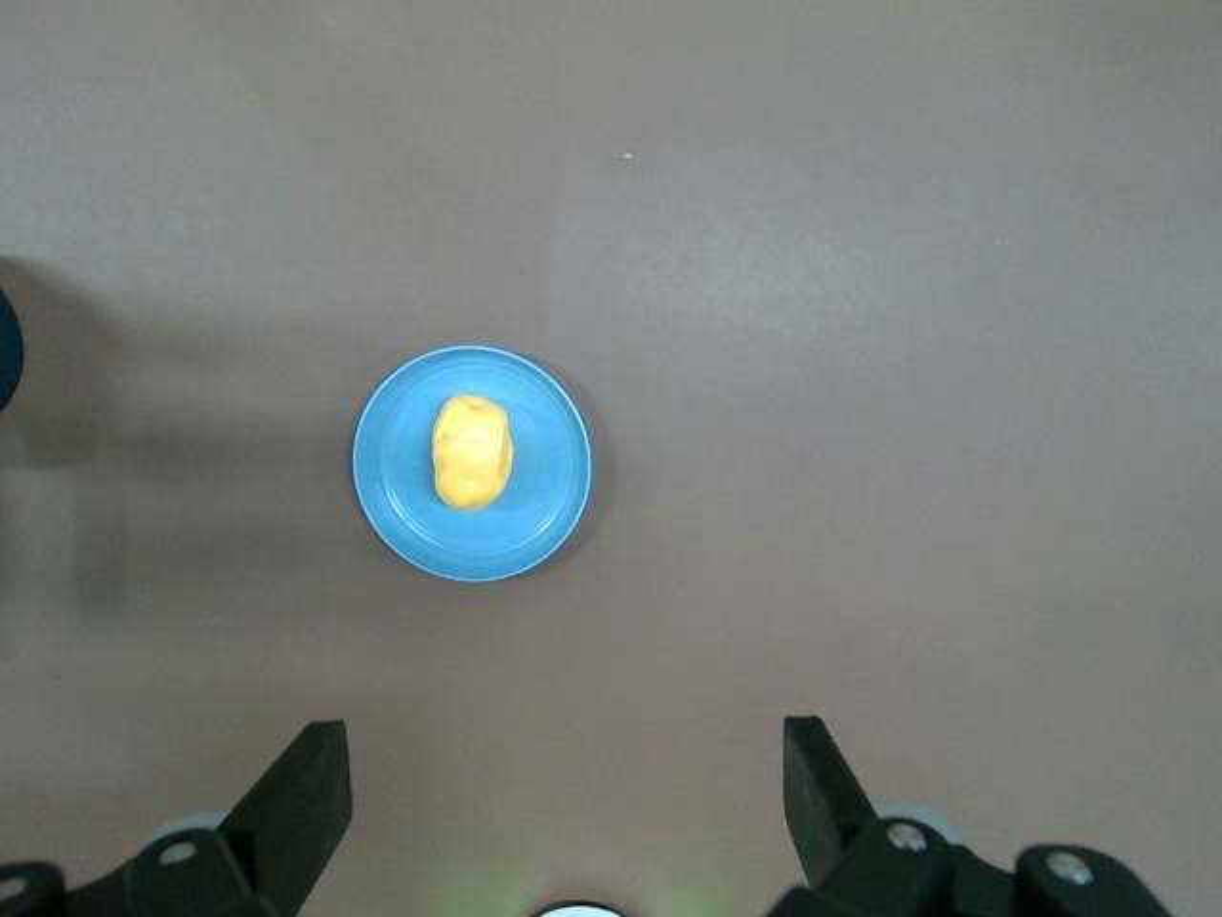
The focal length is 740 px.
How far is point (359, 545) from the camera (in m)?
0.648
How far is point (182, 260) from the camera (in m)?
0.611
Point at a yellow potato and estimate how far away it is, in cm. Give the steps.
Location: (470, 451)
Edges: (472, 396), (472, 509)
Apparent size = 509 - 396 = 113 px
True size ≈ 9.1 cm
Depth = focal length * true size / apparent size = 740 * 9.1 / 113 = 59.6 cm
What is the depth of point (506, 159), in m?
0.598
